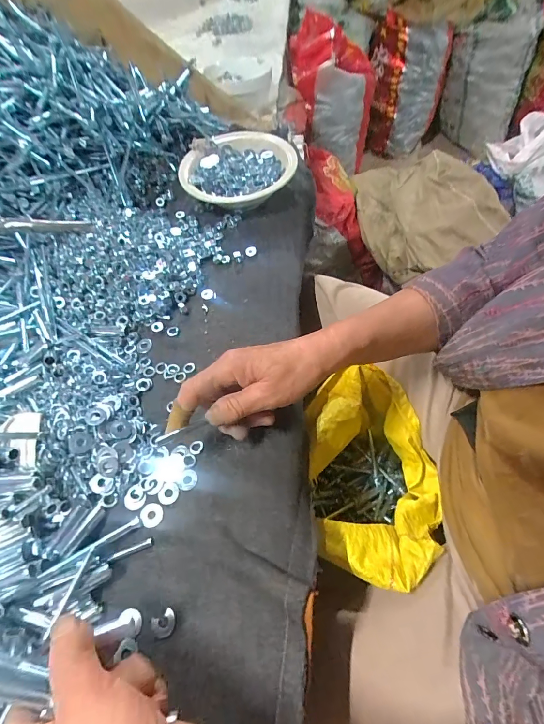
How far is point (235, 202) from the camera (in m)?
0.524
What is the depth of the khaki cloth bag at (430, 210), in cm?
75.9
